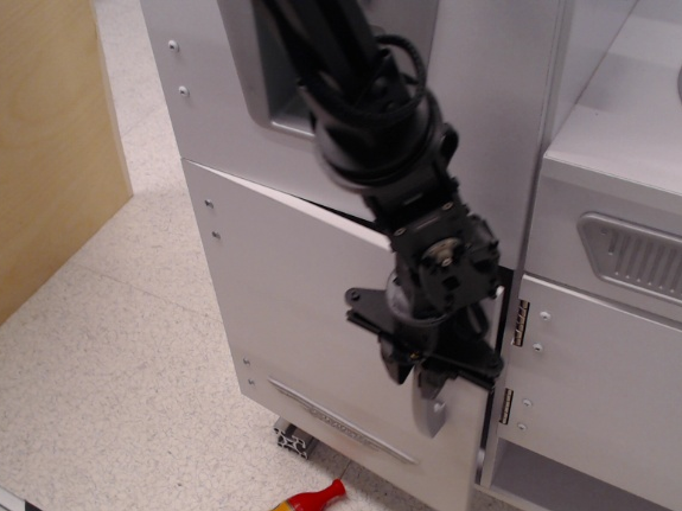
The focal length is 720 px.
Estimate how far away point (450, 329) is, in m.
0.420
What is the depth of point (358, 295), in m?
0.435
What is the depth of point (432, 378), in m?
0.434
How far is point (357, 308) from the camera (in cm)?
43.0
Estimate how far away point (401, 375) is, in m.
0.469
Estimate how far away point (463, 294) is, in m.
0.352
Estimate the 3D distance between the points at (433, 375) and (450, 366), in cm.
1.1
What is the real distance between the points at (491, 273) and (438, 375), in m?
0.093
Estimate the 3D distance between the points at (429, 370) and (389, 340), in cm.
3.0
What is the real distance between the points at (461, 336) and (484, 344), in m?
0.014
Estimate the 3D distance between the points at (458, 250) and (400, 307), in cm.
7.1
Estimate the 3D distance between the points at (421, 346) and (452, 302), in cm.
6.4
